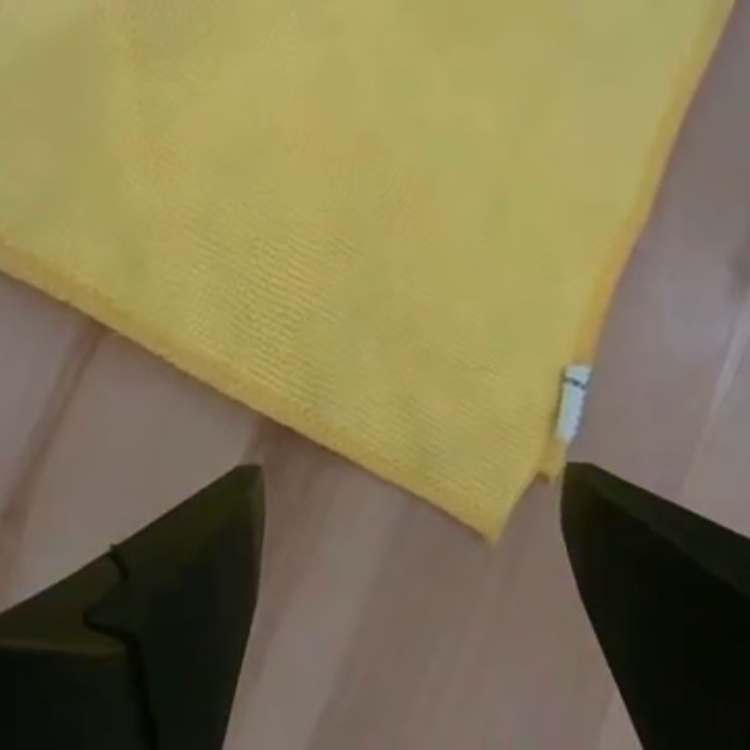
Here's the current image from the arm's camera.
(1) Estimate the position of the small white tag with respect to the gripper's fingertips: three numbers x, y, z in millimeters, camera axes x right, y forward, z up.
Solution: (57, 93, 21)
